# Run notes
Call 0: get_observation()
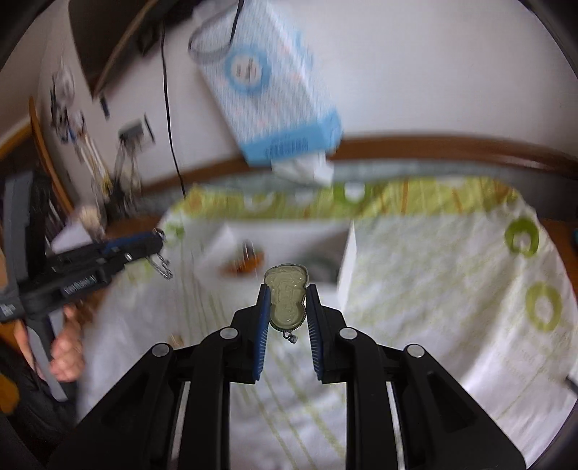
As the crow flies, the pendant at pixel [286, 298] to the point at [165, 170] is 61.0 centimeters.
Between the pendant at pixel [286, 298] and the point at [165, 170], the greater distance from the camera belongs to the point at [165, 170].
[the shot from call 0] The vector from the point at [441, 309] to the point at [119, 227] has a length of 106.3 centimeters.
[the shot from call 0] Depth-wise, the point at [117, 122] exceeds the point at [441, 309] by 34.9 centimeters.
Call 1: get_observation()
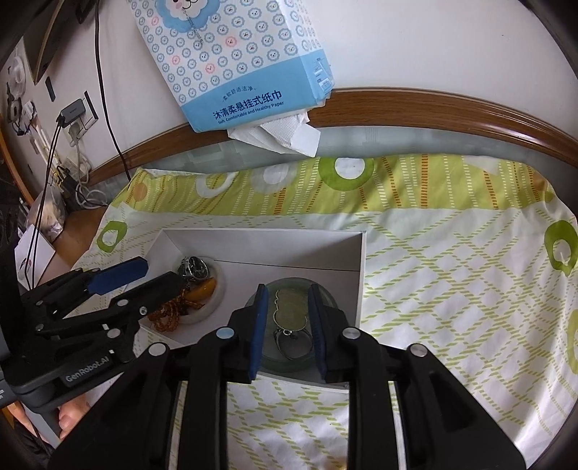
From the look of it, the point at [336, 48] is 17.2 centimeters from the camera.
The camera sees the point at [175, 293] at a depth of 13.7 centimeters.
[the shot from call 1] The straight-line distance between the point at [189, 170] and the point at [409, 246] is 33.7 centimeters.
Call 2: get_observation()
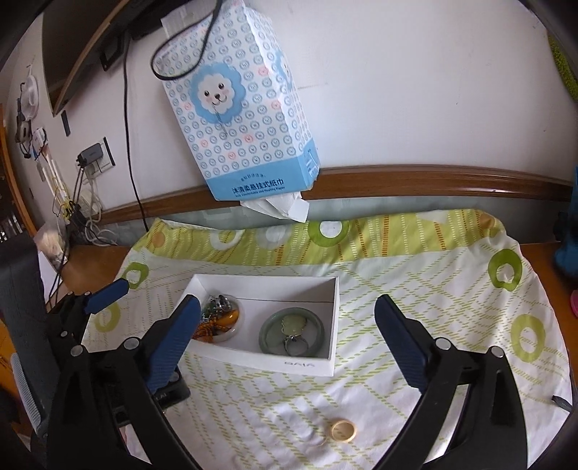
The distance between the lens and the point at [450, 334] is 17.1 centimeters.
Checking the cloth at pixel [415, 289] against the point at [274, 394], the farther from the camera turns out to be the cloth at pixel [415, 289].
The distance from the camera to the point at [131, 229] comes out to 51.7 centimeters.
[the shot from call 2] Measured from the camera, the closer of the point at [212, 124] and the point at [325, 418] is the point at [325, 418].
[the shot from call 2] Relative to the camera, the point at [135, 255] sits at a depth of 37.4 centimeters.
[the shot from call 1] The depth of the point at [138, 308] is 9.9 centimeters.
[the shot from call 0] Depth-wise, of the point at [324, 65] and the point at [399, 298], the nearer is the point at [399, 298].
